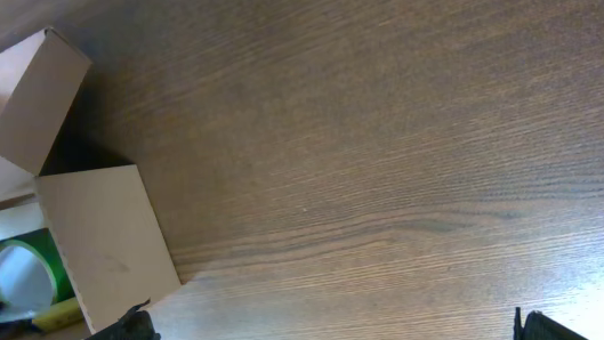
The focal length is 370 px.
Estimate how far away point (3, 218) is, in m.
0.353
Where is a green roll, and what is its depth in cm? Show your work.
Pixel: (24, 275)
Edge pixels: (16, 239), (42, 309)
Span in the image = √((42 - 16)² + (309 - 239)²) = 75 px
Actual span ≈ 7.5 cm
Depth = focal length · actual span / span in the image = 370 · 7.5 / 75 = 37.0 cm
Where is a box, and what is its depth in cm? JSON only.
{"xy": [103, 248], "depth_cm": 31.0}
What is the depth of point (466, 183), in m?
0.289
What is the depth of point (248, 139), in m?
0.333
